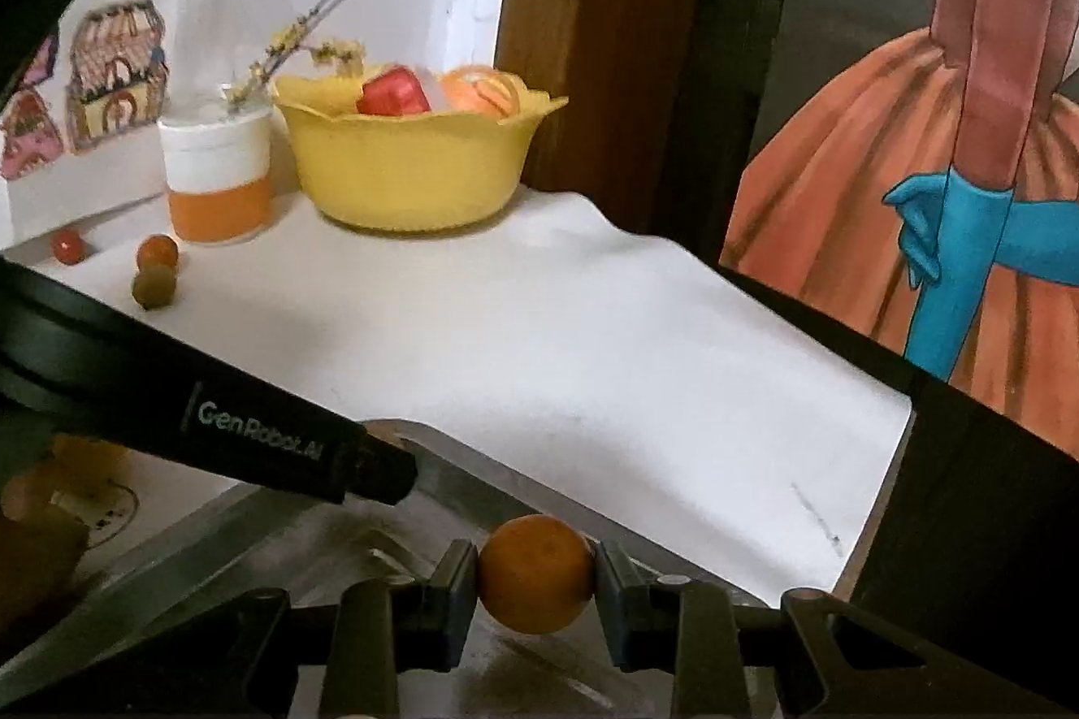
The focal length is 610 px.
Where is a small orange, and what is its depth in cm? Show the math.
Pixel: (535, 566)
Endpoints: (535, 515), (535, 634)
Span in pixels = 634 - 515 = 119 px
Physical span ≈ 2.9 cm
Distance = focal length × physical span / span in pixels = 610 × 2.9 / 119 = 14.9 cm
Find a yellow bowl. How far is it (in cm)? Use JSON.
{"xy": [445, 170], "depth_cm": 36.8}
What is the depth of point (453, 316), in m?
0.34
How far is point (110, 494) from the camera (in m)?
0.21
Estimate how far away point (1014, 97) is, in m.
0.39
